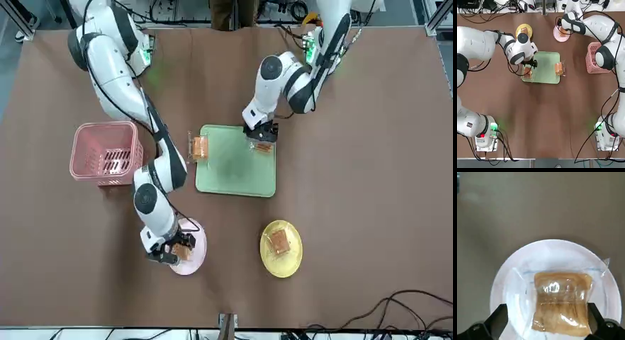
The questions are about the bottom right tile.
- Where does the white plate located at 510,273 sit laterally compared with the fingertips?
- left: 2.5 inches
- Where does the bread pack located at 561,303 sit laterally compared with the fingertips?
- right: 0.6 inches
- Along the gripper's pointing direction, would the white plate located at 510,273 lie beyond a 1 inch advance? Return a boolean.
- true
- How deep is the bread pack located at 561,303 relative to the fingertips, in the gripper's pointing direction?
- 0.6 inches
- In the gripper's frame of reference, is the white plate located at 510,273 up or down from the jaws' axis, and how much?
- up: 0.8 inches
